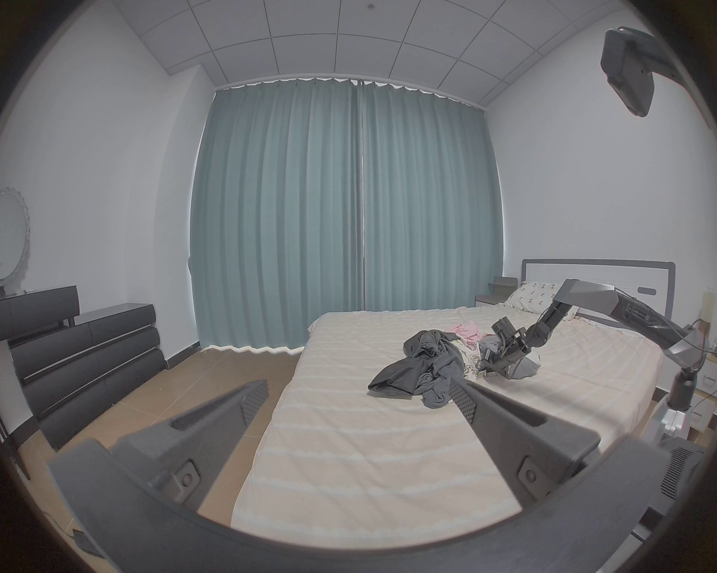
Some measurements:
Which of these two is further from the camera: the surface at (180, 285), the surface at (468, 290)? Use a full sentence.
Between the surface at (180, 285) and the surface at (468, 290), the object deeper in the scene is the surface at (468, 290).
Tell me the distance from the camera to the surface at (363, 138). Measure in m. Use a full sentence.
In camera coordinates, the surface at (363, 138) has a depth of 1.60 metres.
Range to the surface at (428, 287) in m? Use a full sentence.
The surface at (428, 287) is at a depth of 1.84 metres.
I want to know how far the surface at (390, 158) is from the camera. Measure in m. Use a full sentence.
In camera coordinates, the surface at (390, 158) has a depth of 1.66 metres.
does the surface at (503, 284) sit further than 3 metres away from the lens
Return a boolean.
False
